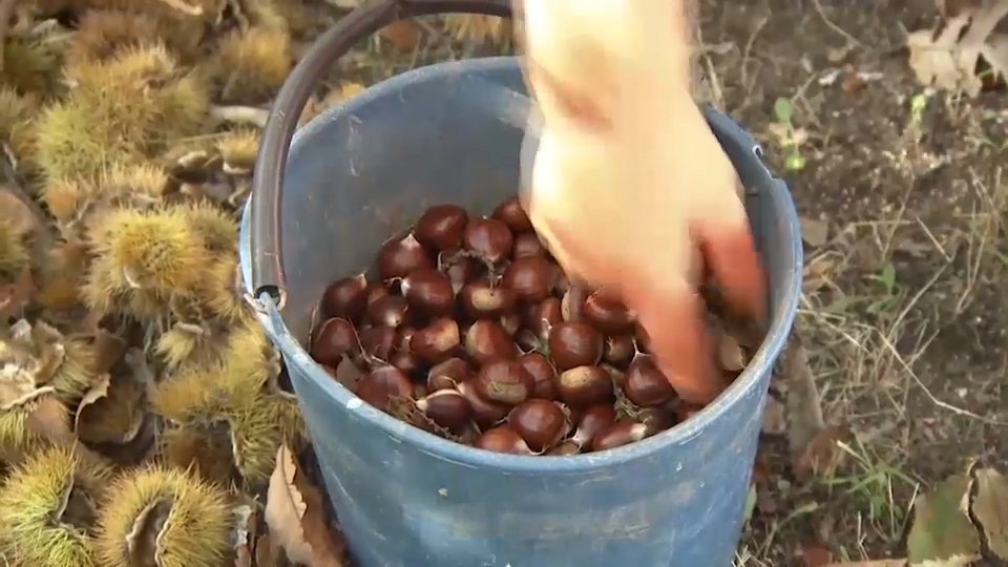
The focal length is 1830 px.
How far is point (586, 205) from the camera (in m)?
0.90
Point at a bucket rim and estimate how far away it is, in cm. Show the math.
Pixel: (501, 459)
Endpoints: (245, 266), (778, 354)
Apparent span = √((778 − 245)² + (354 − 266)²) = 540 px
Actual span ≈ 28.0 cm
Depth = focal length × actual span / apparent span = 1830 × 28.0 / 540 = 94.9 cm
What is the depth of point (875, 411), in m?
1.26
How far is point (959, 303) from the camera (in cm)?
130.7
